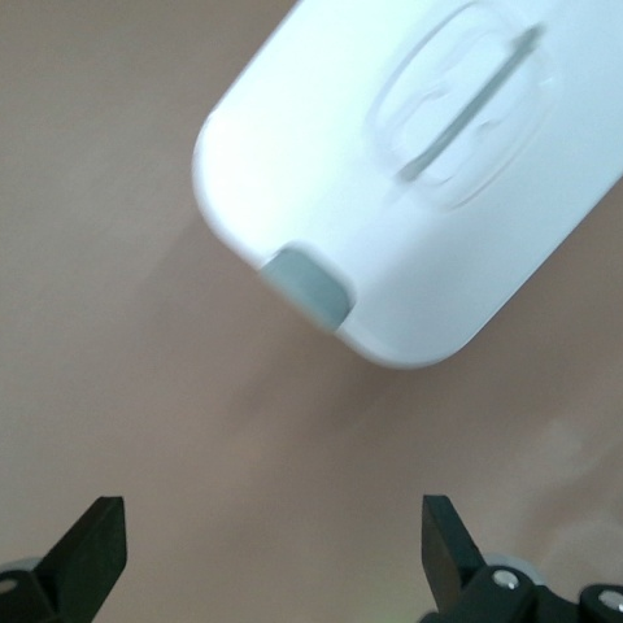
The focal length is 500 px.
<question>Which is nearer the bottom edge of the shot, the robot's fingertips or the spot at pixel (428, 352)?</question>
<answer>The robot's fingertips are closer to the bottom edge than the spot at pixel (428, 352).</answer>
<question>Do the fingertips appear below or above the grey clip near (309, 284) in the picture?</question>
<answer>The fingertips appear below the grey clip near (309, 284) in the picture.</answer>
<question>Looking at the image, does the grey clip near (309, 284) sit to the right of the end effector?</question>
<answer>Yes.</answer>
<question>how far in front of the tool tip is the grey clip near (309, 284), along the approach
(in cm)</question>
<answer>The grey clip near (309, 284) is 17.4 cm ahead.</answer>
